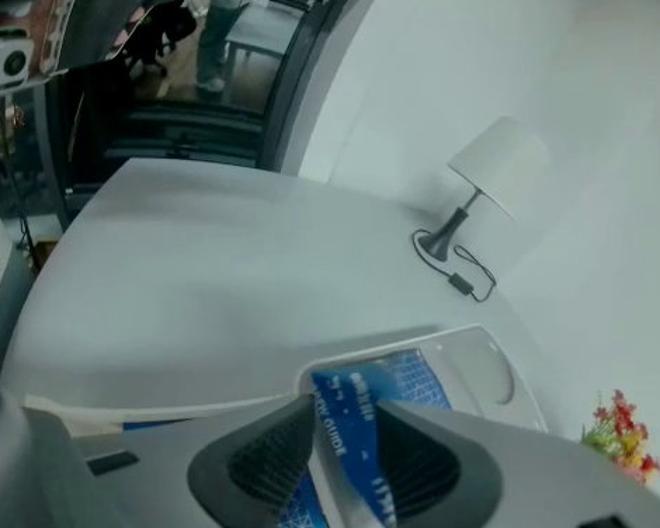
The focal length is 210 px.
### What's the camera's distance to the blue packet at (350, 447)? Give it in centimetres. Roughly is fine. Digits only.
9

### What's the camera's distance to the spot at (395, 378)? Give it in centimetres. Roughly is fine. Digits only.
13

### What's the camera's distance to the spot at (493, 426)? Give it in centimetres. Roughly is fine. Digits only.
5

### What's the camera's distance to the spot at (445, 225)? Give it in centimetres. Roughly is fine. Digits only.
51

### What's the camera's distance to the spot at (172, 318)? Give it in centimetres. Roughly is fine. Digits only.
19

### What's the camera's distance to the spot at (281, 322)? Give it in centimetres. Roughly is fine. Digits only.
23

